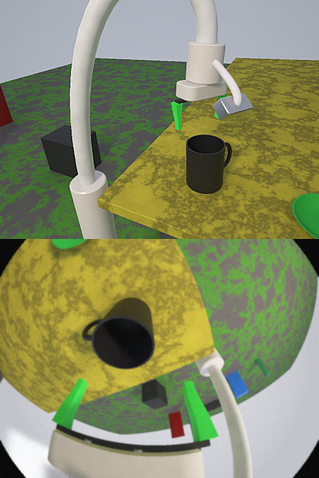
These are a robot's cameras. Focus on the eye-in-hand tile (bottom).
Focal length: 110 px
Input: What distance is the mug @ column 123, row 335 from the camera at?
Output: 239 mm.
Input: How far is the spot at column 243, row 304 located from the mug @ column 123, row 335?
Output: 1235 mm.
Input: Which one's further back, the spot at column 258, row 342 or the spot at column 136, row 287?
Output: The spot at column 258, row 342.
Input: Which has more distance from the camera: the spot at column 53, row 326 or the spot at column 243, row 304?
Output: The spot at column 243, row 304.
